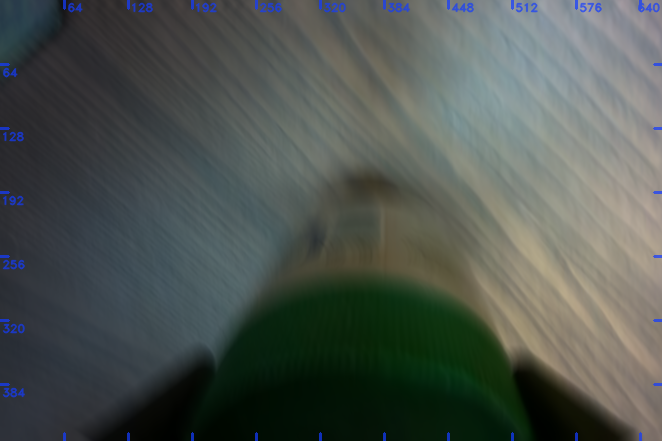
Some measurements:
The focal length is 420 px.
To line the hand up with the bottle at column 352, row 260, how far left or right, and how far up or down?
left: 5 mm, then up: 28 mm
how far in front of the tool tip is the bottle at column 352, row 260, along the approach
approximately 5 mm
